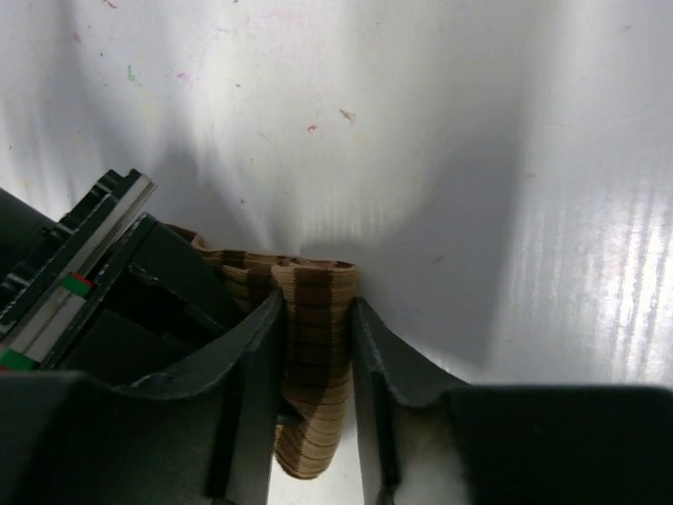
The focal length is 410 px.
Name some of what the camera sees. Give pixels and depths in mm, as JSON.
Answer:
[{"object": "table", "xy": [473, 159], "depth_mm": 127}, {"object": "sock", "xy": [319, 279], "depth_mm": 132}]

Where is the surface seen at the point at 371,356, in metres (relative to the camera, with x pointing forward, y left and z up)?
(0.092, -0.008, -0.023)

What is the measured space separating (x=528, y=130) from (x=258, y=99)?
0.10 metres

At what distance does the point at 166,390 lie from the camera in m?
0.07

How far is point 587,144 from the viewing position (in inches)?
4.45

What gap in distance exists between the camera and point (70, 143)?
0.684ft

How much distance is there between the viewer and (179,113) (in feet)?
0.57

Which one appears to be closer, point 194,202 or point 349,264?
point 349,264

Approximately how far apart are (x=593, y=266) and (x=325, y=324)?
8.2 centimetres

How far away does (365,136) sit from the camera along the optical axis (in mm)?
141

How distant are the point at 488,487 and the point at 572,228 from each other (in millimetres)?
110

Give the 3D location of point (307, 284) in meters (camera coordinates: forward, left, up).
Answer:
(0.132, 0.009, -0.009)

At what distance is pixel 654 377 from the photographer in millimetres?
117

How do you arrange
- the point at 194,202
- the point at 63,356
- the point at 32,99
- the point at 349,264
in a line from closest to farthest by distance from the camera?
the point at 63,356 → the point at 349,264 → the point at 194,202 → the point at 32,99

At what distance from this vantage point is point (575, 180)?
116 mm

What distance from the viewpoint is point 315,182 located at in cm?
15.2

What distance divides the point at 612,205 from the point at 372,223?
0.236ft

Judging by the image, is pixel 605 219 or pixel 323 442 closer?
pixel 605 219
